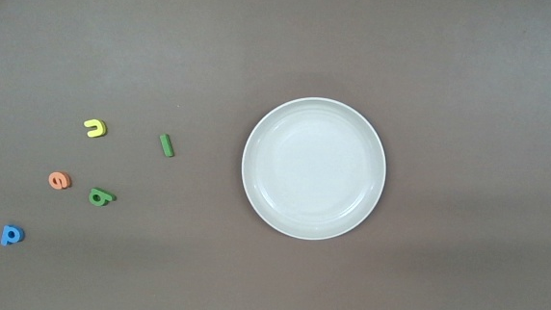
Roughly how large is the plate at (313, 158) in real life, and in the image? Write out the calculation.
Physical span ≈ 19.8 cm
Edges: (242, 168), (385, 168)
Apparent span = 385 - 242 = 143 px
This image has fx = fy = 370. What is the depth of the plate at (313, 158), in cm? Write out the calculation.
Depth = focal length × physical span / apparent span = 370 × 19.8 / 143 = 51.2 cm
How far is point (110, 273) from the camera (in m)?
0.58
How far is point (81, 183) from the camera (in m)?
0.55
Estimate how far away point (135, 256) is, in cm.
57.2
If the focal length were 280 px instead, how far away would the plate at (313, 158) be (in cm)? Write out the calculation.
Depth = focal length × physical span / apparent span = 280 × 19.8 / 143 = 38.8 cm
